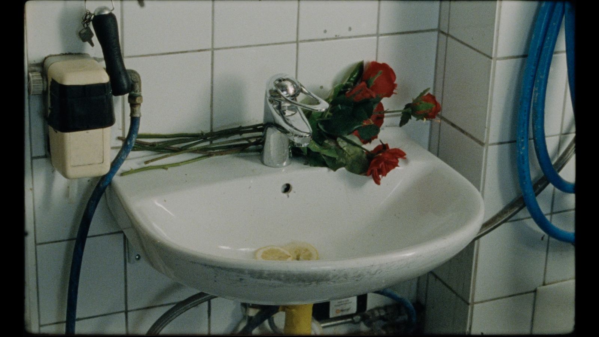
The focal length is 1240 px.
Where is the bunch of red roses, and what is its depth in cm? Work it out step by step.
Location: (361, 123)
Endpoints: (311, 165), (428, 89)
Apparent span = √((428 − 311)² + (165 − 89)²) = 140 px
Physical span ≈ 22.8 cm
Distance from the camera = focal length × physical span ÷ apparent span = 1240 × 22.8 ÷ 140 = 201.9 cm
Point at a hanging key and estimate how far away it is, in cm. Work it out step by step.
Location: (86, 29)
Endpoints: (87, 10), (87, 42)
Apparent span = 42 − 10 = 32 px
Physical span ≈ 4.8 cm
Distance from the camera = focal length × physical span ÷ apparent span = 1240 × 4.8 ÷ 32 = 186.0 cm
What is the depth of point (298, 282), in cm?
177.7
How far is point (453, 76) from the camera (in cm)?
214.1
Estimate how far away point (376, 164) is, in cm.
201.7
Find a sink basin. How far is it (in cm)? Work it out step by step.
Location: (310, 211)
Endpoints: (121, 226), (480, 220)
Apparent span = √((480 − 121)² + (226 − 220)²) = 359 px
Physical span ≈ 57.5 cm
Distance from the camera = focal length × physical span ÷ apparent span = 1240 × 57.5 ÷ 359 = 198.6 cm
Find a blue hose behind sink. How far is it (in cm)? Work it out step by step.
Location: (88, 221)
Endpoints: (65, 331), (131, 117)
Apparent span = √((131 − 65)² + (331 − 117)²) = 224 px
Physical span ≈ 35.7 cm
Distance from the camera = focal length × physical span ÷ apparent span = 1240 × 35.7 ÷ 224 = 197.6 cm
